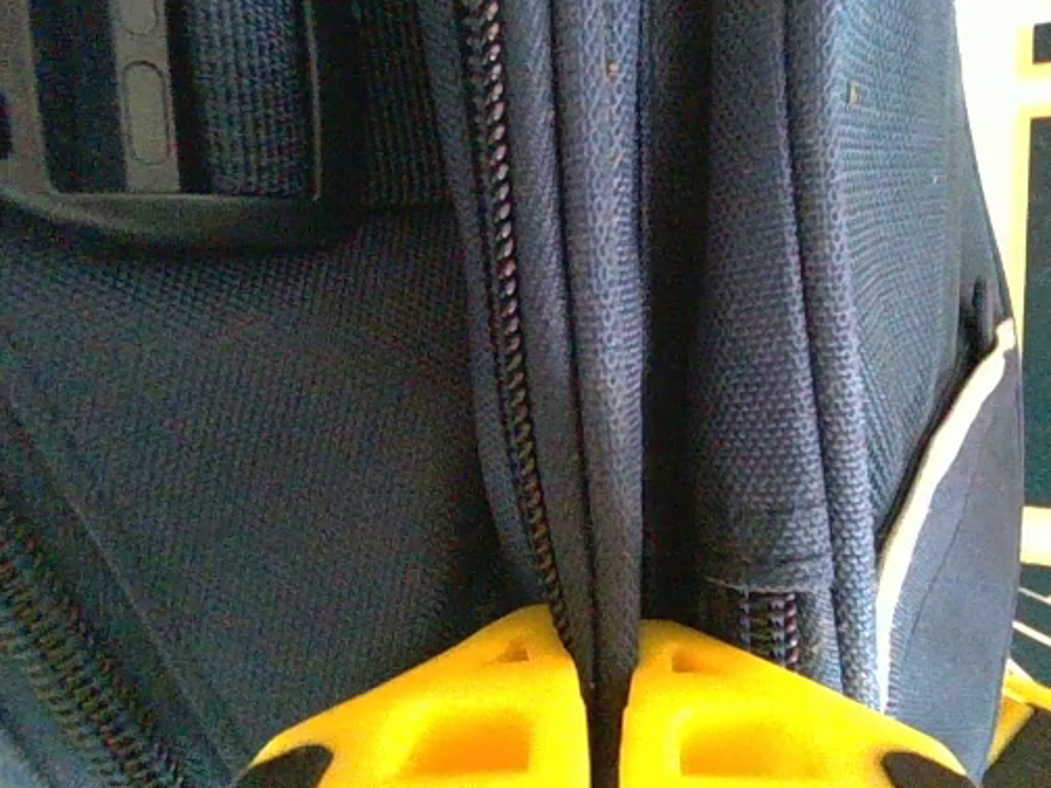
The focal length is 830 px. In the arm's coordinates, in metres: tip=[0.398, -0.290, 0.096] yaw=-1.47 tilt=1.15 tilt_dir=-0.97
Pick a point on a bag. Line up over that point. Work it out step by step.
Bag: at (555, 207)
Spot straight below the gripper: (608, 657)
Error right in the image ~ -0.018 m
Error up in the image ~ 0.048 m
Image right, in the arm's axes = (cos(yaw), sin(yaw)) = (cos(-1.47), sin(-1.47)) = (0.101, -0.995)
Image up, in the arm's axes = (-sin(yaw), cos(yaw)) = (0.995, 0.101)
Move = error right * image right + error up * image up = -0.018 * (0.101, -0.995) + 0.048 * (0.995, 0.101) = (0.046, 0.023) m
Goal = tip + move = (0.398, -0.290) + (0.046, 0.023) = (0.444, -0.267) m
Distance to move = sqrt(0.046**2 + 0.023**2) = 0.051 m
Lined up to begin with (within 0.02 m)? 0.051 >= 0.02, so no
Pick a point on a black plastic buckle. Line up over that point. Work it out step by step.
Black plastic buckle: at (9, 124)
Spot straight below the gripper: (608, 657)
Error right in the image ~ -0.041 m
Error up in the image ~ 0.056 m
Image right, in the arm's axes = (cos(yaw), sin(yaw)) = (cos(-1.47), sin(-1.47)) = (0.101, -0.995)
Image up, in the arm's axes = (-sin(yaw), cos(yaw)) = (0.995, 0.101)
Move = error right * image right + error up * image up = -0.041 * (0.101, -0.995) + 0.056 * (0.995, 0.101) = (0.052, 0.046) m
Goal = tip + move = (0.398, -0.290) + (0.052, 0.046) = (0.450, -0.244) m
Distance to move = sqrt(0.052**2 + 0.046**2) = 0.069 m
Lined up to begin with (within 0.02 m)? 0.069 >= 0.02, so no
